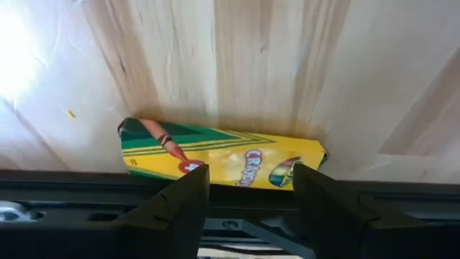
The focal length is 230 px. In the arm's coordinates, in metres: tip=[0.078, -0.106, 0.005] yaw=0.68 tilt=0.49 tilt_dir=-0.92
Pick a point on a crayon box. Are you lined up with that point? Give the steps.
Crayon box: at (223, 155)
Where the gripper would land: (252, 158)
Error right in the image ~ -0.014 m
Error up in the image ~ 0.002 m
Image right, in the arm's axes = (cos(yaw), sin(yaw)) = (cos(0.68), sin(0.68)) = (0.778, 0.629)
Image up, in the arm's axes = (-sin(yaw), cos(yaw)) = (-0.629, 0.778)
Move = error right * image right + error up * image up = -0.014 * (0.778, 0.629) + 0.002 * (-0.629, 0.778) = (-0.012, -0.007) m
Target = tip + move = (0.078, -0.106) + (-0.012, -0.007) = (0.066, -0.113) m
Distance to move = sqrt((-0.012)**2 + (-0.007)**2) = 0.014 m
Lined up (within 0.02 m)? 0.014 < 0.02, so yes
